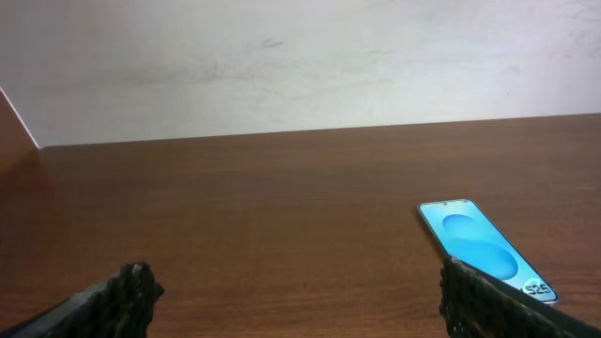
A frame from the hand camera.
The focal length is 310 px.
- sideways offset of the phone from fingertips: 7.3 inches to the right
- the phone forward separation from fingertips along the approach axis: 7.4 inches
